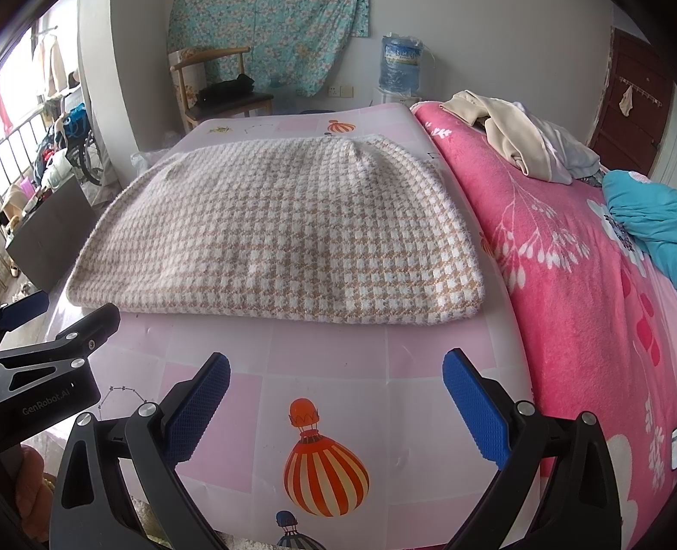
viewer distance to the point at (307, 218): 9.3 inches
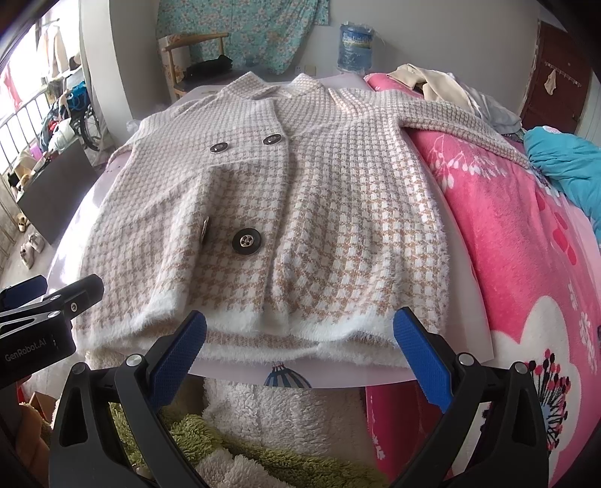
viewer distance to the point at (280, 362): 6.5 inches
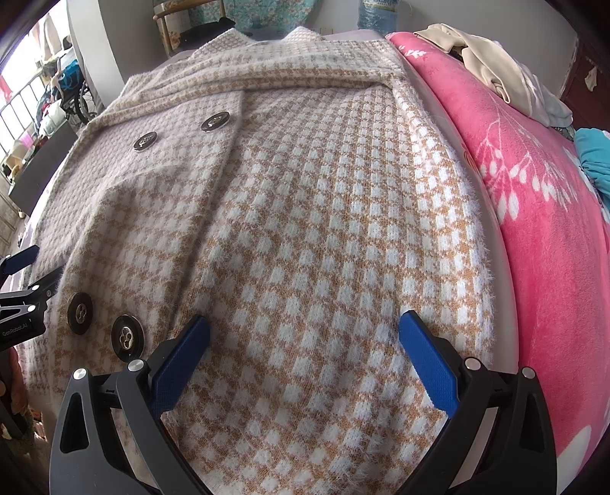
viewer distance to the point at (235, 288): 4.4 inches
